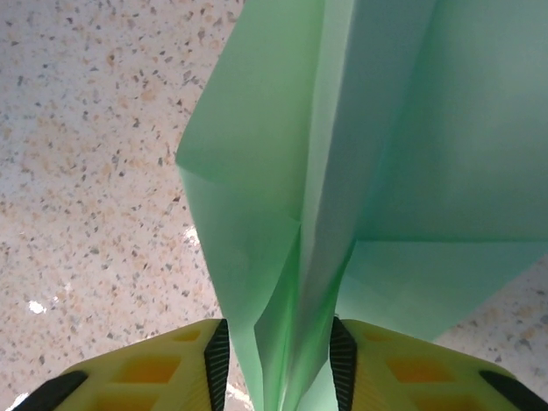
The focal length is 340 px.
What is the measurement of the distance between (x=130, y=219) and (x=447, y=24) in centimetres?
12.8

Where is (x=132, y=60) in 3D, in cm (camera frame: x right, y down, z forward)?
(-5.2, -5.3, 12.6)

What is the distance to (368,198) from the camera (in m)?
0.11

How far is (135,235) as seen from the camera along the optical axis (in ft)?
0.46

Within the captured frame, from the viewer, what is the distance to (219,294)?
0.430 ft

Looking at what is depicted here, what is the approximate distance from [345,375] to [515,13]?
0.10m

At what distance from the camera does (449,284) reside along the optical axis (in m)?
0.11

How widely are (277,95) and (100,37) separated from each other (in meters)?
0.07

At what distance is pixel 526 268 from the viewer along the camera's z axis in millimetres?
100

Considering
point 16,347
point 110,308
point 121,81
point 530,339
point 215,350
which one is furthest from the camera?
point 16,347

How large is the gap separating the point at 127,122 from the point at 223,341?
91 mm

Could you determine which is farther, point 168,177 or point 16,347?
point 16,347

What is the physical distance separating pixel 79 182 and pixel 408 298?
13.5 centimetres

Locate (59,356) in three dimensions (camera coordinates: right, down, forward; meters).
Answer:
(-0.105, 0.074, 0.165)

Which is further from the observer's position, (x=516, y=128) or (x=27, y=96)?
(x=27, y=96)

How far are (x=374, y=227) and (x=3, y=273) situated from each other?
176mm

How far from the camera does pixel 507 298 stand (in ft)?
0.34

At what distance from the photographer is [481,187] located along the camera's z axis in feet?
0.32

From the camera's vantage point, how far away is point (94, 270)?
5.87 inches

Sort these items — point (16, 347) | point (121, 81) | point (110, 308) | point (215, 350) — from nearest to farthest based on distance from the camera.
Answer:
point (215, 350), point (121, 81), point (110, 308), point (16, 347)

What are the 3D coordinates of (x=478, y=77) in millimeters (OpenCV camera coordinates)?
(56, -35, 94)

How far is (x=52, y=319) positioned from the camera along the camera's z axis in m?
0.16

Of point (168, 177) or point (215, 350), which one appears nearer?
point (215, 350)
